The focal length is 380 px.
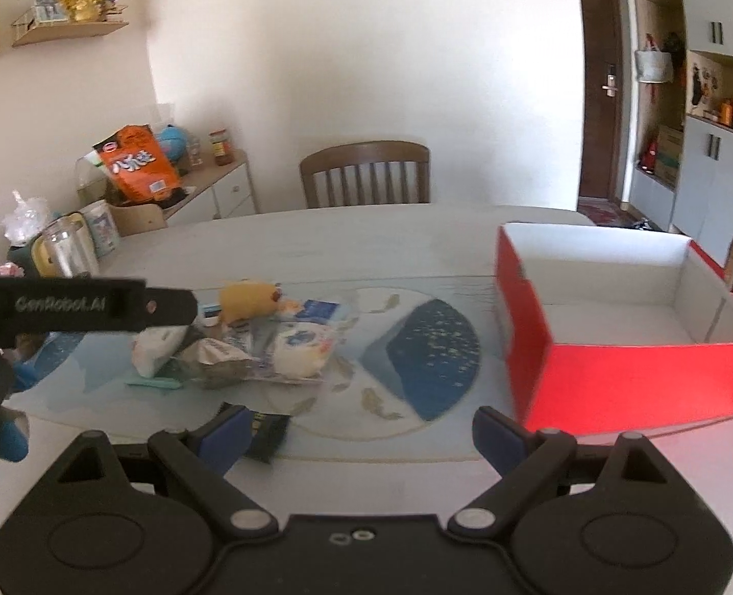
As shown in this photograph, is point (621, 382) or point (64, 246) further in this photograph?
point (64, 246)

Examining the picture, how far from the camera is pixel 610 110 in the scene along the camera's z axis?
2.30 metres

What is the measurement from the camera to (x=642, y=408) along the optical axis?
0.25 metres

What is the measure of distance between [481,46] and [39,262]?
4.529 ft

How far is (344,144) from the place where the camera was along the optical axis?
129.2cm

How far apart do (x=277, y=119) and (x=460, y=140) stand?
2.148ft

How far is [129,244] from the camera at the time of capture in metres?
0.80

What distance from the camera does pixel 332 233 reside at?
67.2 cm

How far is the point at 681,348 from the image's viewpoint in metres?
0.21

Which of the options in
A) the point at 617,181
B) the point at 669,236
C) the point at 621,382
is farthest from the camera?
the point at 617,181

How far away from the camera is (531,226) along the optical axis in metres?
0.39

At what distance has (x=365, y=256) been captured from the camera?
1.937 ft

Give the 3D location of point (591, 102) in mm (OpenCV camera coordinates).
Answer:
(1729, -1544, 2298)

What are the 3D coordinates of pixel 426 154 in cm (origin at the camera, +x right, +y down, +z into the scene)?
(20.1, -48.3, 121.7)

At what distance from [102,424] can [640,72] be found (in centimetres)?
333.0

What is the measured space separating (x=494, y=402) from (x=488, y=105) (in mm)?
1170

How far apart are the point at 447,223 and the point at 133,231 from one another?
2.545 ft

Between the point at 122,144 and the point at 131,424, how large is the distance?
2.428ft

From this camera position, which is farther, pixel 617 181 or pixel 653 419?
pixel 617 181

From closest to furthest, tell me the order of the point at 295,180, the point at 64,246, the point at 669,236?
the point at 669,236, the point at 64,246, the point at 295,180

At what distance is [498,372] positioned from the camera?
35.9 cm

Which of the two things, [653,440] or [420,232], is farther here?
[420,232]

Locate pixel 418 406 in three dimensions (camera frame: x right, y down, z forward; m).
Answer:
(0.047, 0.098, 0.336)
